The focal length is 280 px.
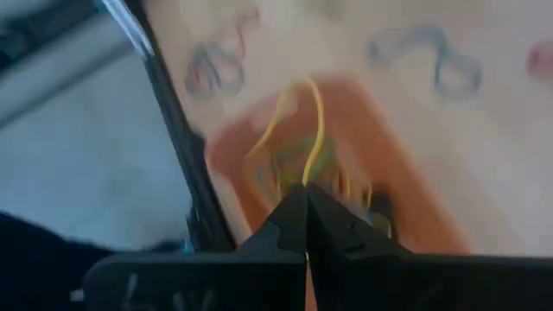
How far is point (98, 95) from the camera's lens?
0.384 meters

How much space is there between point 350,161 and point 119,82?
0.324 meters

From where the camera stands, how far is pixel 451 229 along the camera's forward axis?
0.626 ft

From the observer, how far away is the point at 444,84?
28.9 centimetres

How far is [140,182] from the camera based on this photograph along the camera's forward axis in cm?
34.5

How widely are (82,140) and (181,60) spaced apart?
0.573ft

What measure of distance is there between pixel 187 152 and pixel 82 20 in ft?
0.932

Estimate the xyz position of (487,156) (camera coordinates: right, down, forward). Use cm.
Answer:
(20.0, 0.0, 26.2)

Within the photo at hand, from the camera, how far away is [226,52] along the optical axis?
0.360 metres

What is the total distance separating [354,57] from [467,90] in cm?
11.9

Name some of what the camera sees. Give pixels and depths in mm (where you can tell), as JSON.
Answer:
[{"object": "yellow rubber band", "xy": [297, 130]}, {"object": "orange bin", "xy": [406, 190], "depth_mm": 226}]

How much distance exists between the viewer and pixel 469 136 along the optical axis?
271 mm

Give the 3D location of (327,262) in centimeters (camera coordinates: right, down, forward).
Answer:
(1.4, 2.8, 7.4)

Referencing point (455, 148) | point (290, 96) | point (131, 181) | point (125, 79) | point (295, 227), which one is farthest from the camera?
point (125, 79)

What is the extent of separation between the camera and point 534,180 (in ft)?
0.817

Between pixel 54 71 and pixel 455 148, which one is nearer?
pixel 455 148

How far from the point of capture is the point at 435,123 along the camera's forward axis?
0.922 ft

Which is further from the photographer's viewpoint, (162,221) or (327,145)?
(162,221)
